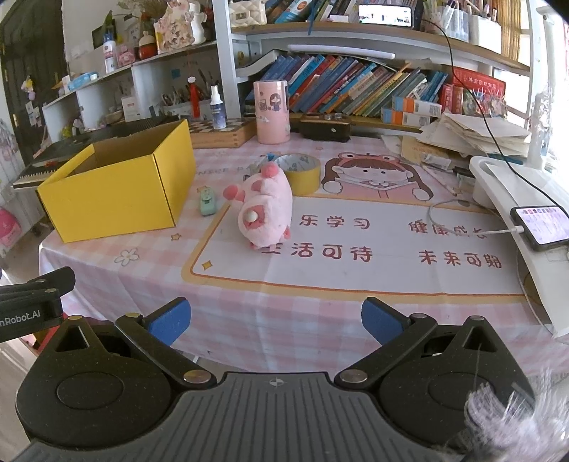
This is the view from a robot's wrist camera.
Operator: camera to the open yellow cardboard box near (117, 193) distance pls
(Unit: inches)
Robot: roughly 13.3 inches
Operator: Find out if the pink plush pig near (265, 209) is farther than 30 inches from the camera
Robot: nope
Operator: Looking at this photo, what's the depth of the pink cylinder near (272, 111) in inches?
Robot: roughly 23.9 inches
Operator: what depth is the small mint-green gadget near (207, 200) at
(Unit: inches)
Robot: roughly 16.3 inches
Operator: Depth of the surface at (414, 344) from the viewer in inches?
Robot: roughly 2.6 inches
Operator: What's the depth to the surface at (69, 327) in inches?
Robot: roughly 2.5 inches
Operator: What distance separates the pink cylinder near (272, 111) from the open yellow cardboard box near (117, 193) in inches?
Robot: roughly 16.9 inches
